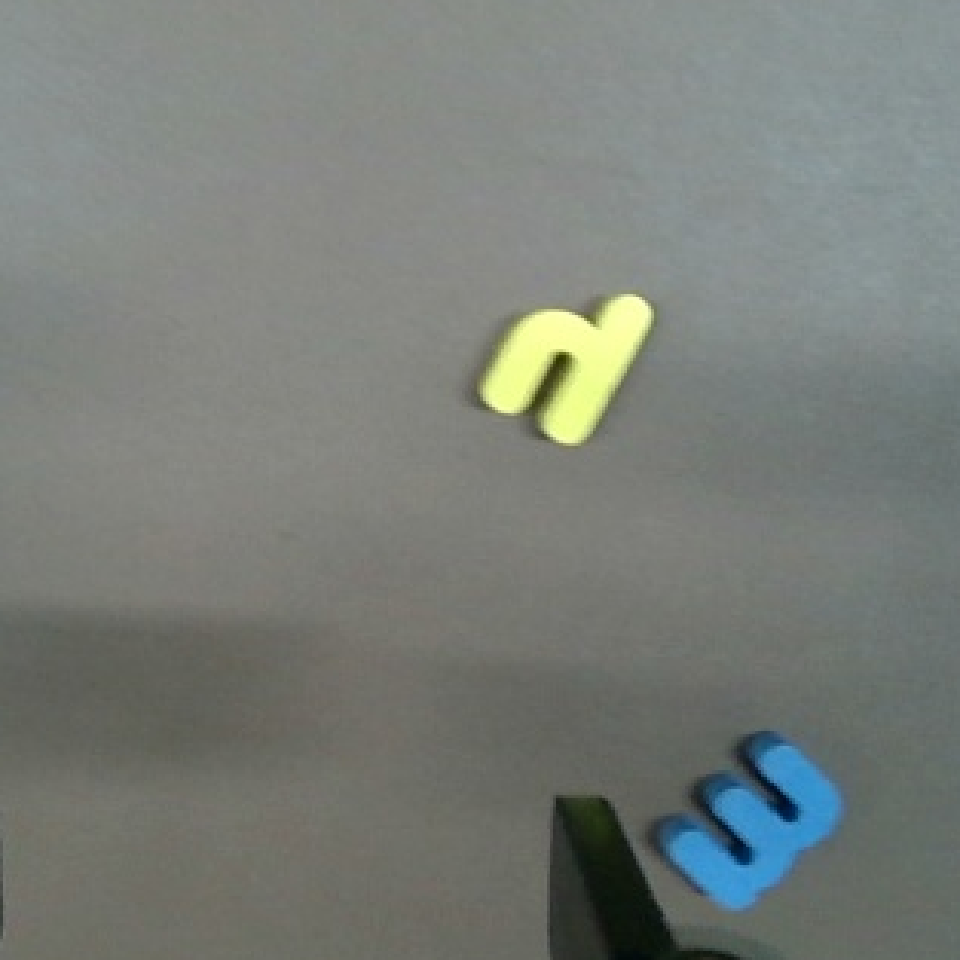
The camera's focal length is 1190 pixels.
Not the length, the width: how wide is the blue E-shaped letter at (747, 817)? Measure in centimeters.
roughly 2.7 cm
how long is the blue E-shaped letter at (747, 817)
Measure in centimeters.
roughly 3.8 cm
